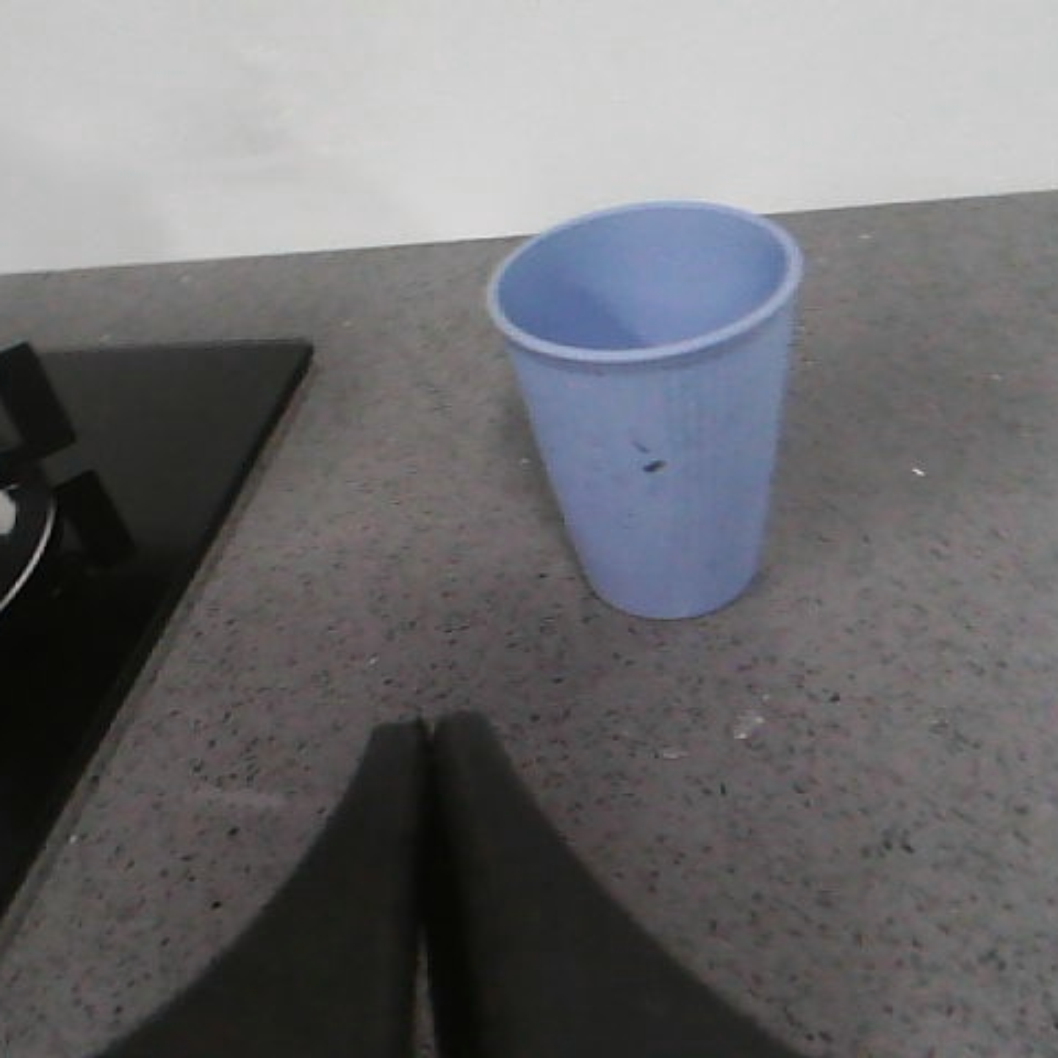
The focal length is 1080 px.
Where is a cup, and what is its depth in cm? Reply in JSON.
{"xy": [642, 318], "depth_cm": 32.5}
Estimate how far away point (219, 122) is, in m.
0.559
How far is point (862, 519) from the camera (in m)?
0.357
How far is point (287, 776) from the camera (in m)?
0.323
